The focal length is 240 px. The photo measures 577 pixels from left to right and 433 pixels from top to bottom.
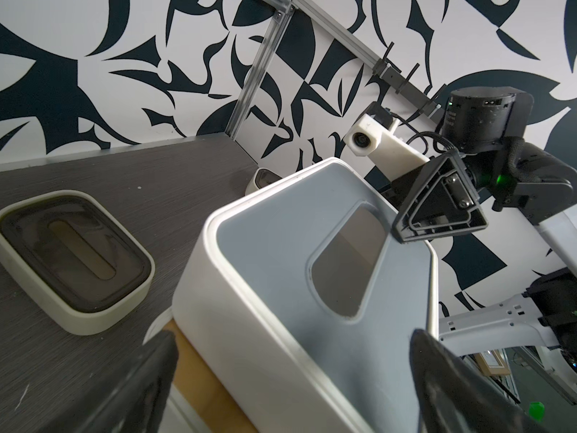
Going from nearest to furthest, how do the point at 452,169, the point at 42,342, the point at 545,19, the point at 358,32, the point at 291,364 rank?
the point at 291,364 < the point at 452,169 < the point at 42,342 < the point at 545,19 < the point at 358,32

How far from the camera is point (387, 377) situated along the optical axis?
0.125 meters

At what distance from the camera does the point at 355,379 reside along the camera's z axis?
11.5 centimetres

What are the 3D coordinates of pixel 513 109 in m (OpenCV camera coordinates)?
(0.232, -0.103, 0.246)

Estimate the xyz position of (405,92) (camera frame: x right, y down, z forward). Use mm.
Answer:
(303, -299, 617)

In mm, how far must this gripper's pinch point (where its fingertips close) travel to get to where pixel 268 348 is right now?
13

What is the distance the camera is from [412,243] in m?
0.218

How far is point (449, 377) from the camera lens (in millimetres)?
74

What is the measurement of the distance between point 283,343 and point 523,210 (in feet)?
1.107

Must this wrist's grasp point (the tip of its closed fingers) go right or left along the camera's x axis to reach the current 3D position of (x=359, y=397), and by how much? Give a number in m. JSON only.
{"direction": "right", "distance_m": 0.032}

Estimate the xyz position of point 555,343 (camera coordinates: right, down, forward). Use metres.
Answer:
(0.407, 0.182, 0.377)

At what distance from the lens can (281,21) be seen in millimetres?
706

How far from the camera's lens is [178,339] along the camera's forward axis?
0.120m

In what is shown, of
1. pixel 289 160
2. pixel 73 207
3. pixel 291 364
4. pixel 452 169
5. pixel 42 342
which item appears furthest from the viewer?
pixel 289 160

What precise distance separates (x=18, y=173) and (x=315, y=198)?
1.843ft

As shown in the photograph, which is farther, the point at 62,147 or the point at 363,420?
the point at 62,147

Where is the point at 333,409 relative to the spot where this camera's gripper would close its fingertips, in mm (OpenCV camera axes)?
(18, 25, 3)

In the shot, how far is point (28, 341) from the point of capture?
31.1 cm

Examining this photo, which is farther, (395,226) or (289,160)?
(289,160)

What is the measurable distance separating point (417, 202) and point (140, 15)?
57.5 cm

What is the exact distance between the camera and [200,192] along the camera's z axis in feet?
2.079

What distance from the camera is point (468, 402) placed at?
0.067 m

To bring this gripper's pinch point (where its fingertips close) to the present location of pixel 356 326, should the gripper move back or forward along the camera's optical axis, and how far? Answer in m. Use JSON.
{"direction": "forward", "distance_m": 0.038}

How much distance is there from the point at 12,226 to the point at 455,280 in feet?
3.215

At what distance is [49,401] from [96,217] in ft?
0.730

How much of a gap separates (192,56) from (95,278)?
52.6cm

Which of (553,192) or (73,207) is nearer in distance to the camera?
(553,192)
